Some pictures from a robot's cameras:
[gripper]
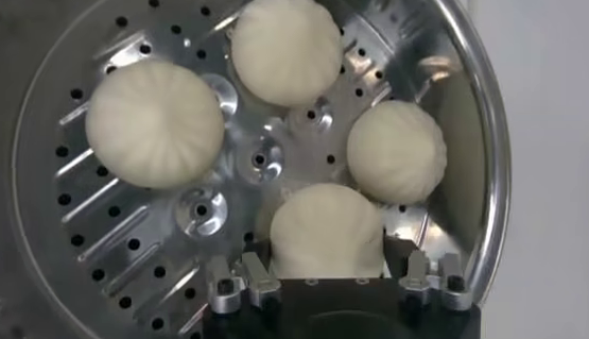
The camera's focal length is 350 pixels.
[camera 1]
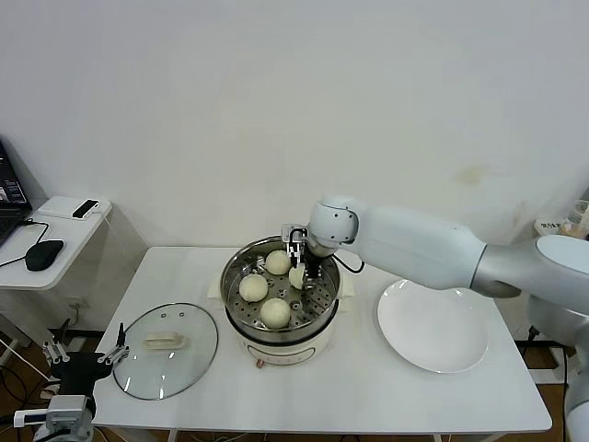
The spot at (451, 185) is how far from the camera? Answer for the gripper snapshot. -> 0.243 m or so.
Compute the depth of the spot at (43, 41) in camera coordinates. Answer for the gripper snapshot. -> That's 0.208 m.
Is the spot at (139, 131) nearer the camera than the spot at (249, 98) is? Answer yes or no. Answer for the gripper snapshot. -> yes
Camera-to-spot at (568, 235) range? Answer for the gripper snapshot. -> 0.407 m.
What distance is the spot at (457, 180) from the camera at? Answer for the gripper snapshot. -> 0.242 m.
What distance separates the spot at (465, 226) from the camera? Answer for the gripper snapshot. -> The camera is 0.231 m from the spot at (465, 226).
